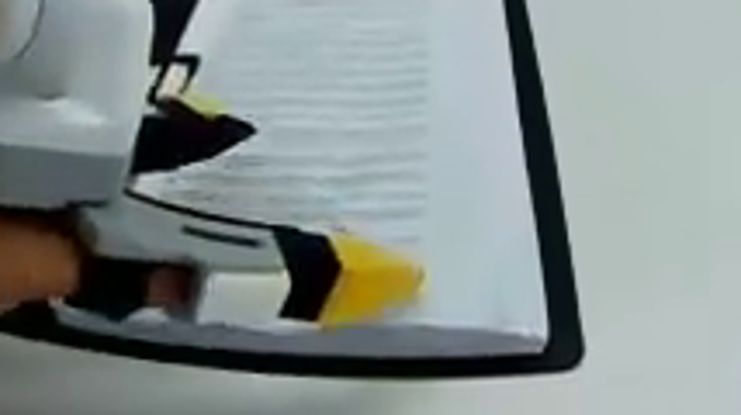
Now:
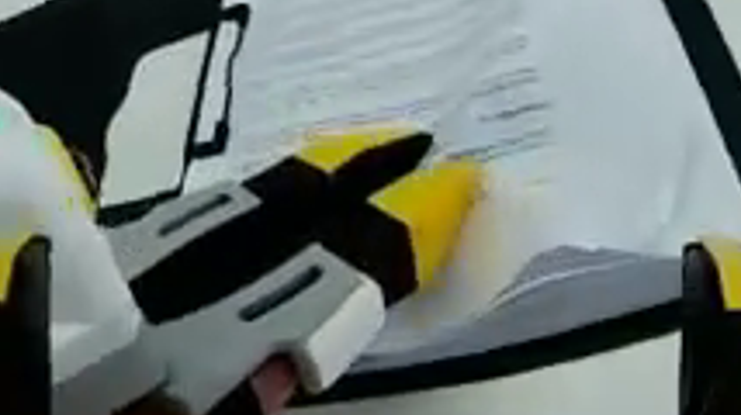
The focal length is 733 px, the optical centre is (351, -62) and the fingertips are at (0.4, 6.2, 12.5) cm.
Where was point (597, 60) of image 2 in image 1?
[468, 188]
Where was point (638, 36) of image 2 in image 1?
[502, 184]
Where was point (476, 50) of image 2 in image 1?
[374, 143]
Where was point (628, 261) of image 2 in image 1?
[474, 330]
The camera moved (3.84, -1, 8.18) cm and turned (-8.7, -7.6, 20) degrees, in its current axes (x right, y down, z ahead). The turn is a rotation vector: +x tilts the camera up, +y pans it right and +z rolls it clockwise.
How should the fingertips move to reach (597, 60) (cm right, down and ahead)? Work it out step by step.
Same point in image 1: (468, 188)
Lens distortion: too large to triangulate
Depth: about 24.9 cm
Right of the camera: about 8.8 cm
Down from the camera: about 4.4 cm
From the fingertips = (right, down, depth) - fingertips = (8.8, 4.4, 24.9) - (0.4, 6.2, 12.5) = (8.4, -1.8, 12.4) cm
Between the fingers? no
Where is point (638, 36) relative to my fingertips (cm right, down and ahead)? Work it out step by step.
Same point in image 1: (502, 184)
Lens distortion: too large to triangulate
Depth: about 24.8 cm
Right of the camera: about 10.3 cm
Down from the camera: about 3.5 cm
From the fingertips = (right, down, depth) - fingertips = (10.3, 3.5, 24.8) - (0.4, 6.2, 12.5) = (9.9, -2.7, 12.3) cm
Between the fingers? no
